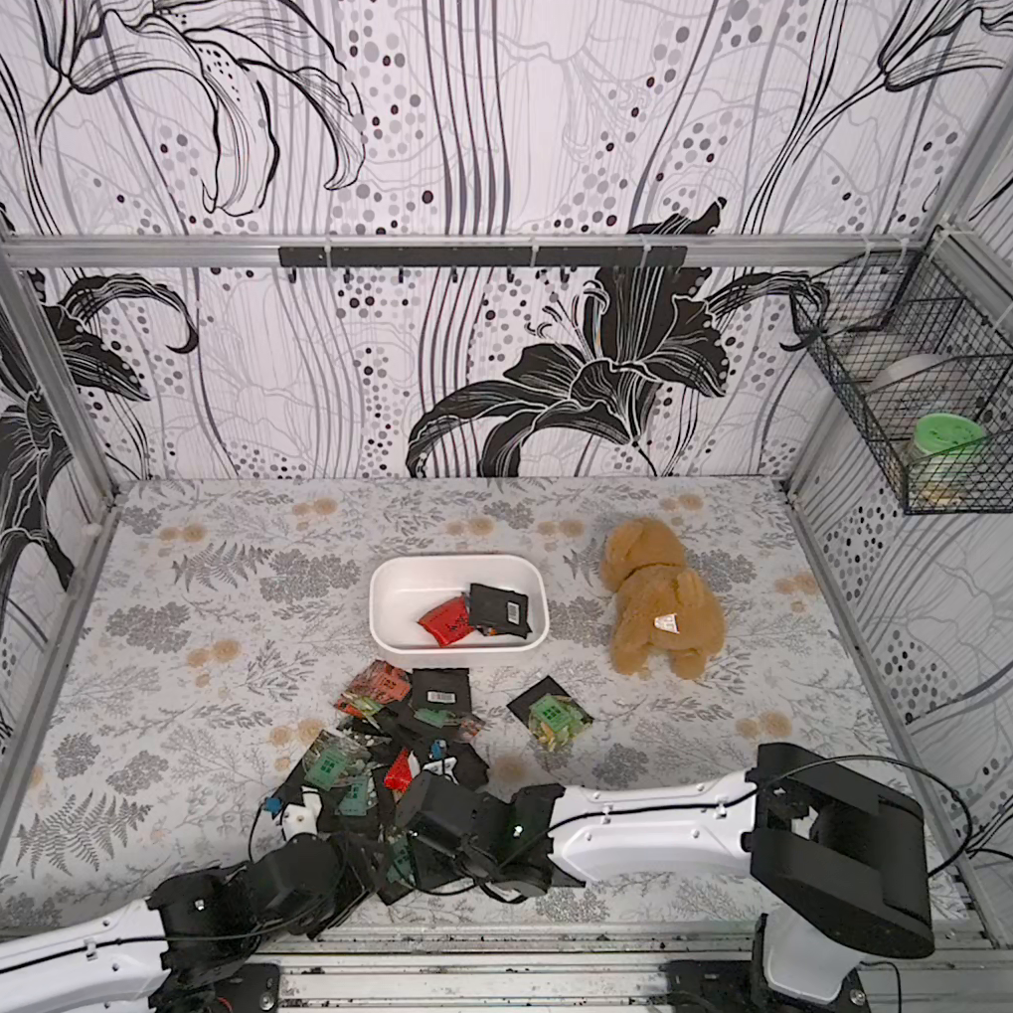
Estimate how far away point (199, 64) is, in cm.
79.1
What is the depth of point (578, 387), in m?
1.130
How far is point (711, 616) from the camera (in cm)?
92.5
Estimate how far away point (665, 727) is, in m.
0.951
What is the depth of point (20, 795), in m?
0.918
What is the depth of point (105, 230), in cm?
93.1
